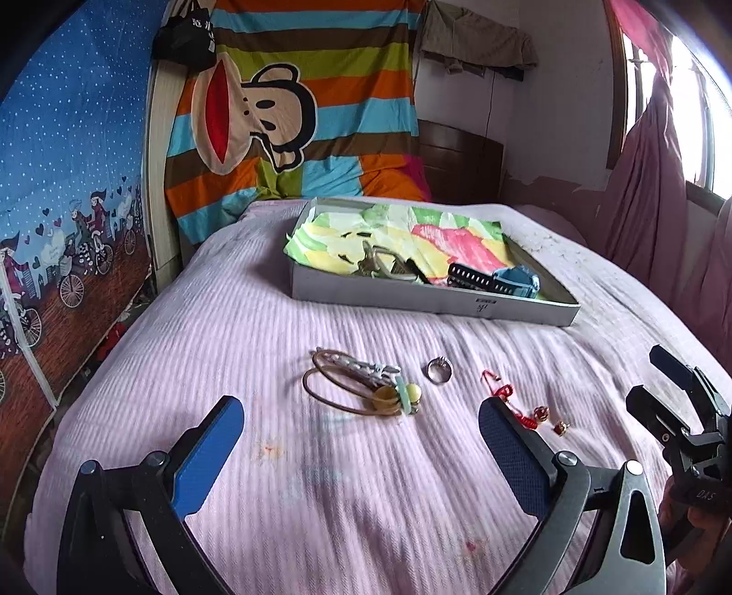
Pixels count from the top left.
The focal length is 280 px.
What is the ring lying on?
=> The ring is lying on the bedspread.
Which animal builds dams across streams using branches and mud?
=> The beaver
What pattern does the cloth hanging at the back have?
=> Colourful stripes with a cartoon monkey face
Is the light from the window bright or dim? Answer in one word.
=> Bright
quick q: the point at <594, 256> under 0.8 m from the cam? Answer yes or no.
=> yes
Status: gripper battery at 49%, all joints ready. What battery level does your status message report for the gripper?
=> 49%
Tell which is farther away: the bed @ <229, 321> or the point at <293, 440>. Reply in plain English.
=> When the bed @ <229, 321> and the point at <293, 440> are compared by camera distance, the farther is the bed @ <229, 321>.
